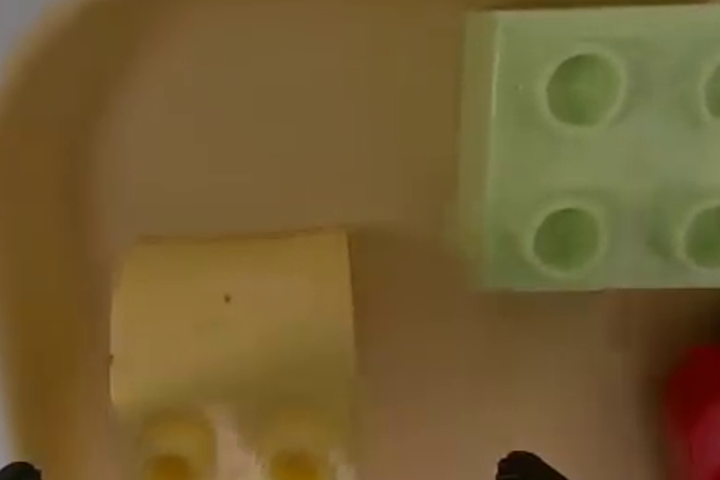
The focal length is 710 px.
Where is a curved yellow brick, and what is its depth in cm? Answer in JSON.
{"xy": [232, 322], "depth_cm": 9.1}
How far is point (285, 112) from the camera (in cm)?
10.0
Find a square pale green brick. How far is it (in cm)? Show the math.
Position in the image: (640, 150)
Edges: (630, 6), (636, 288)
Size in the image = sqrt((636 - 630)^2 + (288 - 6)^2) = 282 px
Actual size ≈ 3.2 cm
Depth = focal length * actual size / size in the image = 710 * 3.2 / 282 = 8.1 cm
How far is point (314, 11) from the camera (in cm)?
9.5
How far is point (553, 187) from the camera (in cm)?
8.0
